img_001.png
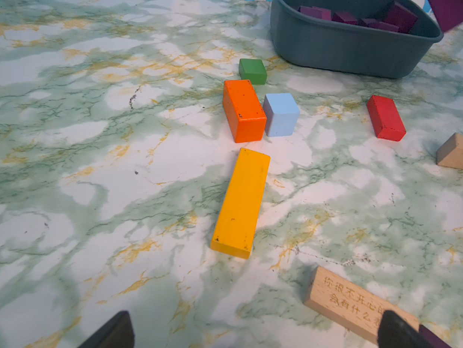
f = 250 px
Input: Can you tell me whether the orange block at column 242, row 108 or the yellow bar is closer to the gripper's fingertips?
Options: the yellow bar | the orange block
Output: the yellow bar
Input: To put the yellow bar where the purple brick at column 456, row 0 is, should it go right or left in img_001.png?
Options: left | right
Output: right
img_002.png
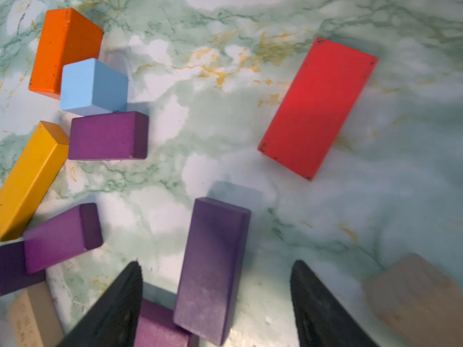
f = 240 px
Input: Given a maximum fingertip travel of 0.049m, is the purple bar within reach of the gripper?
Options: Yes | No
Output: Yes
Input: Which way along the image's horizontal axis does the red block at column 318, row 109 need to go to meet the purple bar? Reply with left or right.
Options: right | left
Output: left
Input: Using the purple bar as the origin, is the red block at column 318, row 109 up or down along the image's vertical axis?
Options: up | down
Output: up
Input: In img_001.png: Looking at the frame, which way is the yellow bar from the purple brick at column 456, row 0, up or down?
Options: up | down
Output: down
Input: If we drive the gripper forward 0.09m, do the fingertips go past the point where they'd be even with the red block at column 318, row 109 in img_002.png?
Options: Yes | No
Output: Yes
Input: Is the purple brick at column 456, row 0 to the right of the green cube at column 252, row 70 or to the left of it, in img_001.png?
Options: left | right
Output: right
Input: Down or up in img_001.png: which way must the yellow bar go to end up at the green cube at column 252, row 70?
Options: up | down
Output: up
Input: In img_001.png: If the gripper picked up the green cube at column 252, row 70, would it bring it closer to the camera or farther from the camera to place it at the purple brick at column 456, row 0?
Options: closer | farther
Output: closer
